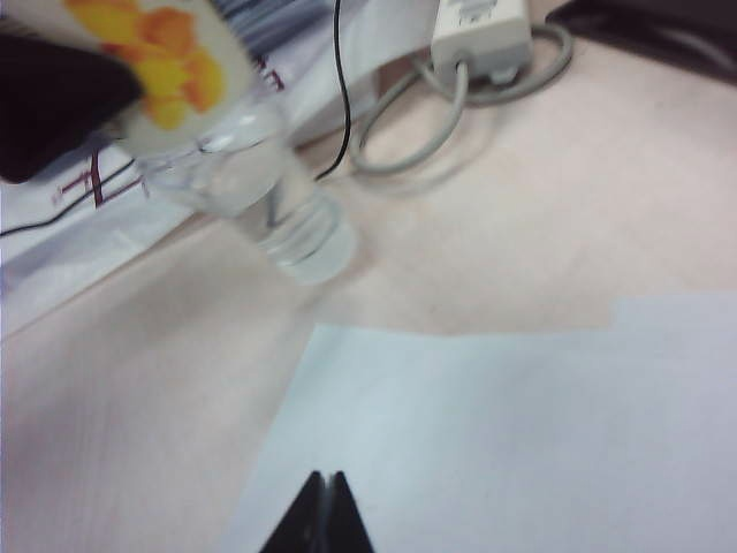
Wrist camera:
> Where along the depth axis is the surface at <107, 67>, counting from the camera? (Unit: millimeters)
155
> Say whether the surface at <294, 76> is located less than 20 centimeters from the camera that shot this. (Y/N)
N
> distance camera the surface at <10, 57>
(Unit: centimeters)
15.7
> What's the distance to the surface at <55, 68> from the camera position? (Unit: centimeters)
15.8
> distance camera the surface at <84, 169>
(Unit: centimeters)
41.8
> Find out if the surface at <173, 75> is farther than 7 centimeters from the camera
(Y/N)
Y
